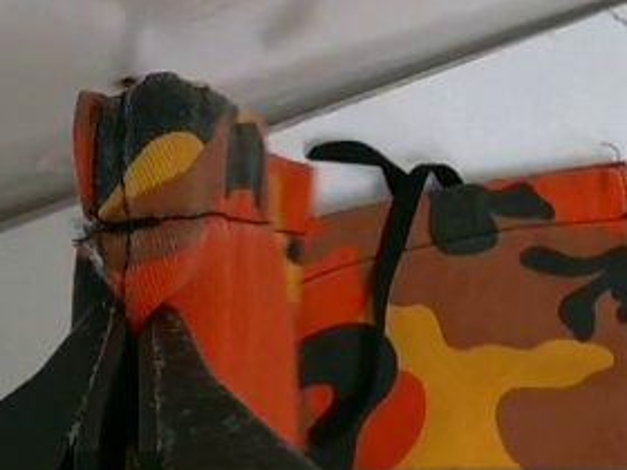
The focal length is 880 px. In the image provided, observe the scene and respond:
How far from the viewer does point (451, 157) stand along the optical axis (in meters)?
0.388

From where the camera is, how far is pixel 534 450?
379mm

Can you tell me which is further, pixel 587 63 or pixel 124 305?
pixel 587 63

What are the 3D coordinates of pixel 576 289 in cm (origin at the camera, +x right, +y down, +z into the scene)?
(11.0, 2.3, 39.5)

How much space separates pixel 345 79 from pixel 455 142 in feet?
0.179

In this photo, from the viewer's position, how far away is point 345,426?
0.360m

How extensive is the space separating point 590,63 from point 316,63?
5.58 inches

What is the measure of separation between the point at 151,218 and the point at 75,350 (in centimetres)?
2.8

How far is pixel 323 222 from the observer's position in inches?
14.45

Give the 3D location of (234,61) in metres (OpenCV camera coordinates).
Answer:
(-0.026, -0.057, 0.286)

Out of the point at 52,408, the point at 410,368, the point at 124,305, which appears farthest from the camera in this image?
the point at 410,368

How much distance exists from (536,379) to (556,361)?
0.040 ft

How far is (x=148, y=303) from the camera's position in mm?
133

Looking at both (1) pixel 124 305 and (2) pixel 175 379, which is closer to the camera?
(2) pixel 175 379

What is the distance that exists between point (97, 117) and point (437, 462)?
27.0cm

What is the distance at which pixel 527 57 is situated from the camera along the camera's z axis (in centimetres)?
40.3

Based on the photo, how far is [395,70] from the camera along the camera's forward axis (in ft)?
1.288

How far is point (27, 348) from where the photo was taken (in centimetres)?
33.3

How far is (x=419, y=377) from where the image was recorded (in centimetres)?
37.2

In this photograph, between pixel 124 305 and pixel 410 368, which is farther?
pixel 410 368

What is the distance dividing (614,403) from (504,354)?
0.051 metres

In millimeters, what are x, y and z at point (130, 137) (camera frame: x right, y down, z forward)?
(-28, -15, 134)

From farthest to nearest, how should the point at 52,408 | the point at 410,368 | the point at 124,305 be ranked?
the point at 410,368, the point at 124,305, the point at 52,408
